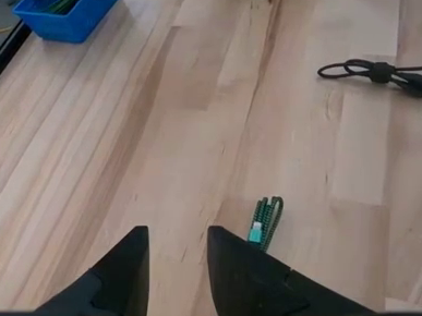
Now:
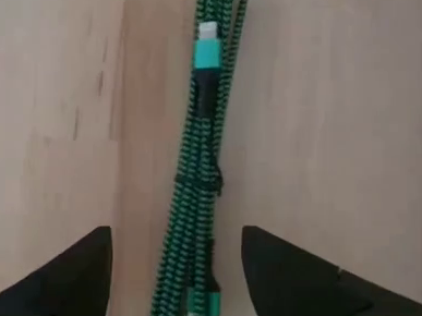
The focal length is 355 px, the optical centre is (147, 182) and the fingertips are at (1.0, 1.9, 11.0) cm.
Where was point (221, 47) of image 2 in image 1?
[262, 234]
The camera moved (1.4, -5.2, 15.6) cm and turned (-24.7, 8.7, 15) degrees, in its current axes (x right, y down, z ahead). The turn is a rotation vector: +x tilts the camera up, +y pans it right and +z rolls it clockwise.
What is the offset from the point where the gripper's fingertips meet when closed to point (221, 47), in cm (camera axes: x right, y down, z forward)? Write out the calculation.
Match in image 1: (262, 234)
Lens distortion: small
Without the rotation = (262, 234) rotated by (24.7, -8.7, -15) degrees = (198, 55)
Disparity in x = 198 - 221 = -23 px
Pixels from centre = 198 - 147 = 51 px
Depth = (focal length × move right - pixels from centre × move ahead) / disparity = (355 × 1.4 - 51 × 15.6) / (-23) = (497 - 795.6) / (-23) = -298.6 / (-23) = 13.0 cm
Right of the camera = (x - centre x) × depth / focal length = (221 - 147) × 13.0 / 355 = 2.7 cm
Down from the camera = (y - centre y) × depth / focal length = (47 - 182) × 13.0 / 355 = -4.9 cm
From the fingertips = (right, down, depth) - fingertips = (2.7, -4.9, 13.0) - (1.0, 1.9, 11.0) = (1.7, -6.8, 2.0) cm
Between the fingers? no
